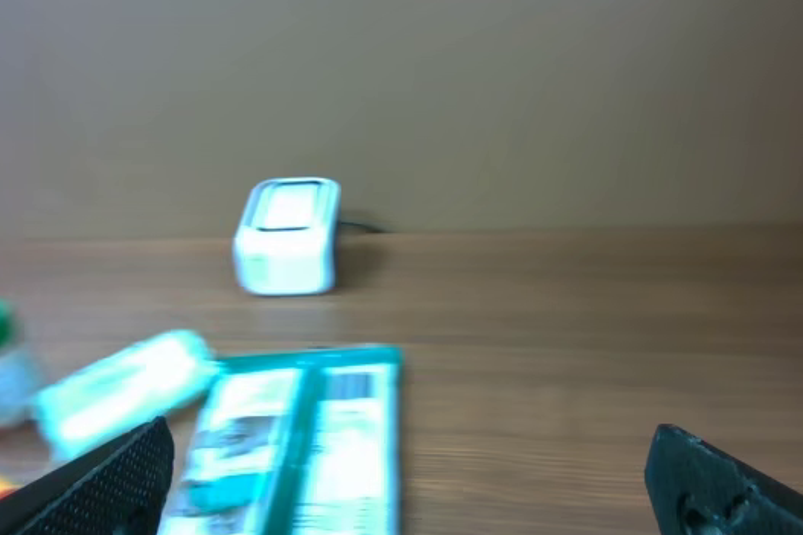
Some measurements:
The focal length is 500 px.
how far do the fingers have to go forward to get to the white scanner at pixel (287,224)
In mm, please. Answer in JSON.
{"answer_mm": 405}
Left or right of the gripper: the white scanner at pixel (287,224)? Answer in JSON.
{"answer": "left"}
